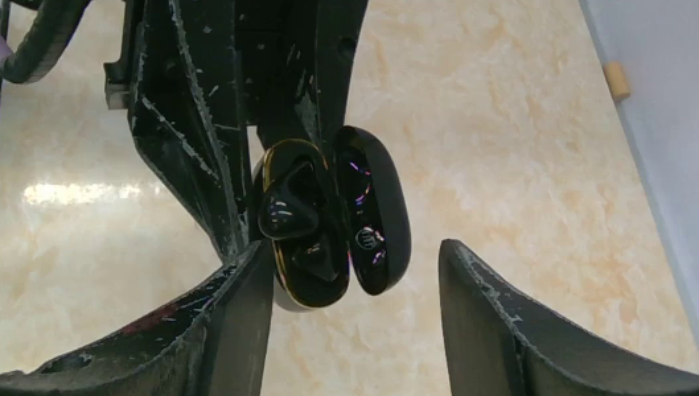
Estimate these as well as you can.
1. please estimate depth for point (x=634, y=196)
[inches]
27.2 in
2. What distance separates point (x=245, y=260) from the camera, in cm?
12.6 cm
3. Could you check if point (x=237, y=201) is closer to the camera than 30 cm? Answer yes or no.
yes
